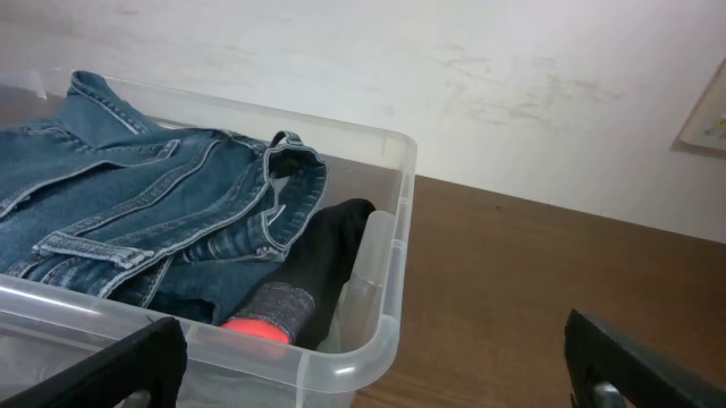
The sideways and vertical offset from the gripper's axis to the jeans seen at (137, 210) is 147 mm left and 34 mm down.
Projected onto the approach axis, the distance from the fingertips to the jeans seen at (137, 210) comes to 145 mm.
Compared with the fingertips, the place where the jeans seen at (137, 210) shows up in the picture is higher.
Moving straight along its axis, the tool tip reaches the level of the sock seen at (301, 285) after 115 mm.
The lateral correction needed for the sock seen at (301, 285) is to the left.
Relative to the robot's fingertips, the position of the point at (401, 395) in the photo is lower.
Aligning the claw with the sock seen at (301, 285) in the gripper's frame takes 37 mm left and 71 mm down.
